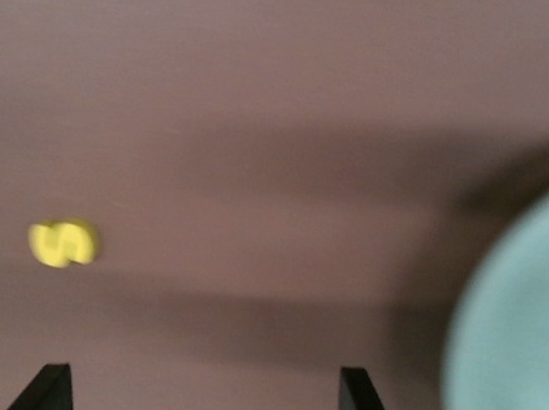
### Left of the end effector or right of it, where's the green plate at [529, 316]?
Right.

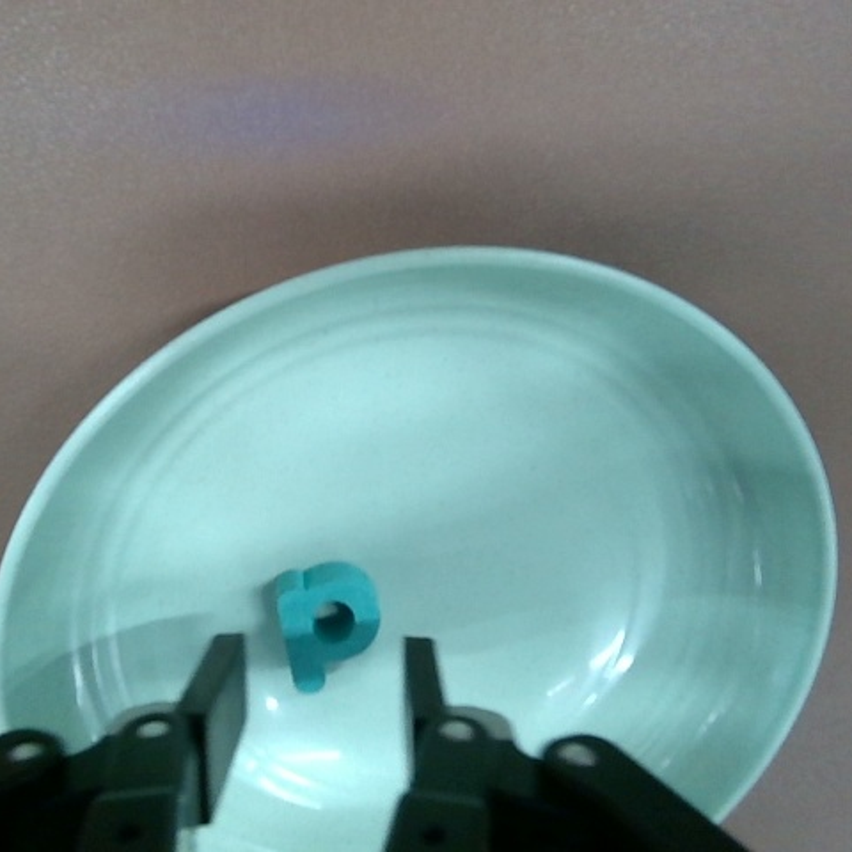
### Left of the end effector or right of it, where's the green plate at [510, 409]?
Right.

